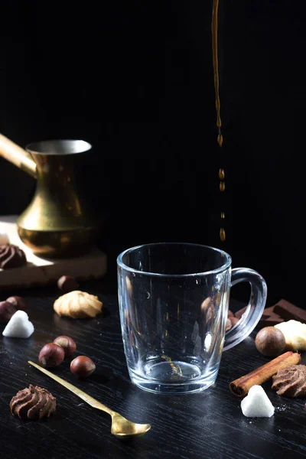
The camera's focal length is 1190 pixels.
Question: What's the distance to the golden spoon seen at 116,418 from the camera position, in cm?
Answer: 76.5

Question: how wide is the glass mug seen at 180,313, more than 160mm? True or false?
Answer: False

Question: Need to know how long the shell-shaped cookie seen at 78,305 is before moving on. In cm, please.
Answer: 3.9

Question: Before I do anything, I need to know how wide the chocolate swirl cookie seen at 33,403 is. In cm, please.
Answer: 3.0

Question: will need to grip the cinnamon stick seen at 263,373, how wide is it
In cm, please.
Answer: 1.1

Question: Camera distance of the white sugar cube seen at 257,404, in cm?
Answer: 77.9

